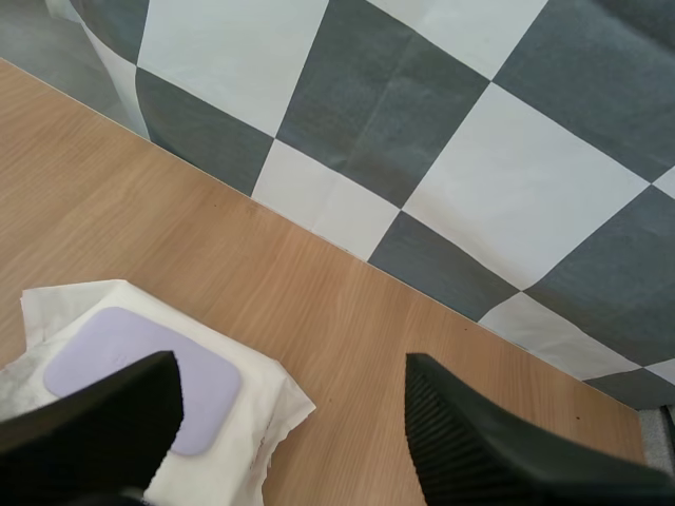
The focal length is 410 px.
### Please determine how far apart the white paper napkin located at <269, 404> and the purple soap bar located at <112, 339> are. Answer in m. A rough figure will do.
0.11

